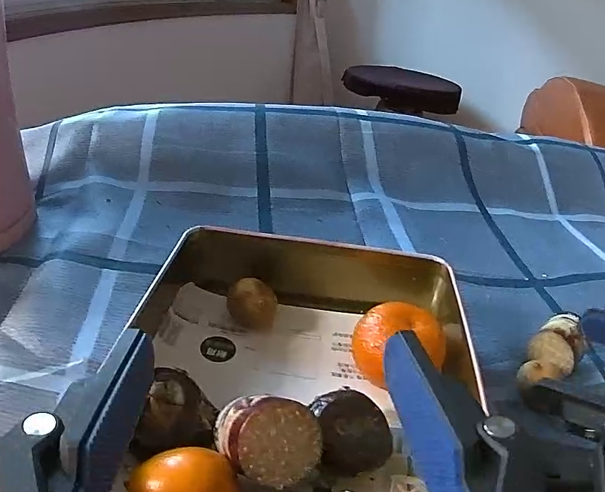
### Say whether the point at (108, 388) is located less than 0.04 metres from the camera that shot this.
No.

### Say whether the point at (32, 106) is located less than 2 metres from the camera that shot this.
Yes.

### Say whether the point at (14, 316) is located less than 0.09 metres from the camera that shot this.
No.

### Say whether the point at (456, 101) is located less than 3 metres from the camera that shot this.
Yes.

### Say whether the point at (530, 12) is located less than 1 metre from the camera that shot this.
No.

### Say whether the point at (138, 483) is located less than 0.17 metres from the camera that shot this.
Yes.

